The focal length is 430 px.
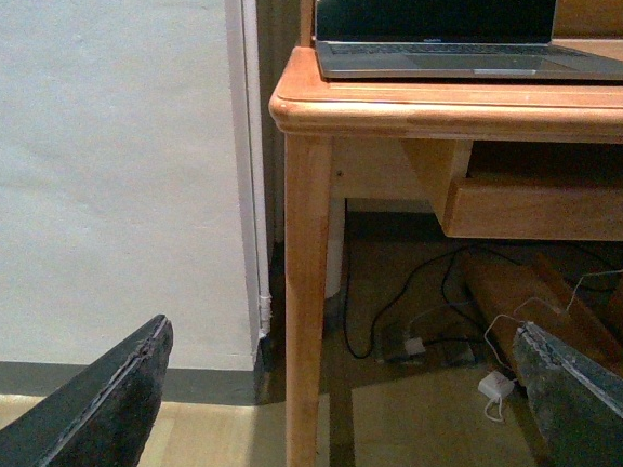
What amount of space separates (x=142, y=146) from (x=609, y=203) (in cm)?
60.6

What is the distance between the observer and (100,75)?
2.014 feet

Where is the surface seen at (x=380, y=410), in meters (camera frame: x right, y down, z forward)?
(0.157, 0.405, 0.977)

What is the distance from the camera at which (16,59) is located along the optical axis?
603 millimetres

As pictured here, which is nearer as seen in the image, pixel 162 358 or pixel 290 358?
pixel 162 358

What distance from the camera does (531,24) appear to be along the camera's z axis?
1.760 feet

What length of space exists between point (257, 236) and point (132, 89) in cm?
32.9

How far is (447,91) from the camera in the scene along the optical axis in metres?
0.339

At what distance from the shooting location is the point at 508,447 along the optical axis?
897 mm

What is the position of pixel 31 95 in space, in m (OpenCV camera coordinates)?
(-0.411, -0.203, 0.627)

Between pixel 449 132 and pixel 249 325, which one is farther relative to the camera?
pixel 249 325

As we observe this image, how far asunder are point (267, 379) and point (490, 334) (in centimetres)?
62.8

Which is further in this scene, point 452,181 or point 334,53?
point 334,53

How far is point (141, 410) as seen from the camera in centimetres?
8.4

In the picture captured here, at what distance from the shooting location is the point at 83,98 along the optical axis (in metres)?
0.630

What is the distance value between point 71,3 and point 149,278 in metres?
0.452

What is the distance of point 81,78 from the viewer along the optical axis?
616mm

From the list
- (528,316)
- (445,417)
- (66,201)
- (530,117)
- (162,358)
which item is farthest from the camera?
(528,316)

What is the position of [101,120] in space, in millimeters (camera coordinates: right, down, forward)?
(-318, -170, 647)

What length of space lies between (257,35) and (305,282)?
1.435 feet

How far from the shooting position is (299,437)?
1.813 ft

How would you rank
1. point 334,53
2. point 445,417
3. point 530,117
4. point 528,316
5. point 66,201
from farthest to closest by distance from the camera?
point 528,316 > point 445,417 > point 66,201 > point 334,53 > point 530,117

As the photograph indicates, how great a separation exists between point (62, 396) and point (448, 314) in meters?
1.305
